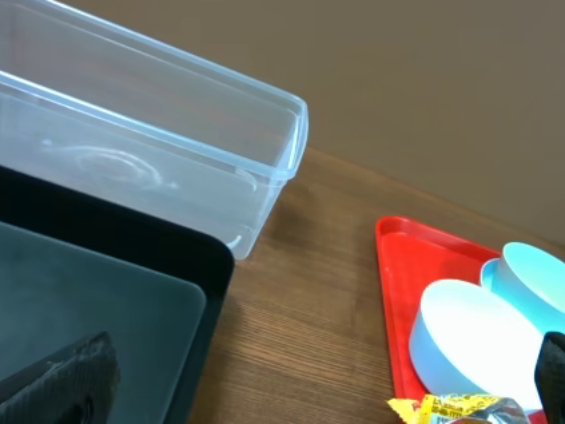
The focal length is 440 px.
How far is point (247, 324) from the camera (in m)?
0.32
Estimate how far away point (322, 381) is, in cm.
29.8
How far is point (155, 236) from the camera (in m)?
0.30
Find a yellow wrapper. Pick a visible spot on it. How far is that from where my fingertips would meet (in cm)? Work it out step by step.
Where the fingertips would meet: pixel (326, 354), depth ≈ 9.5 cm
Yellow wrapper: pixel (488, 415), depth ≈ 24.9 cm
Ahead = object depth − fingertip depth = 24.9 − 9.5 = 15.4 cm
Right of the fingertips ≈ 9.2 cm
Down from the fingertips ≈ 9.0 cm
Straight-line distance = √(ahead² + right² + down²) = √(15.4² + 9.2² + 9.0²) = 20.1 cm
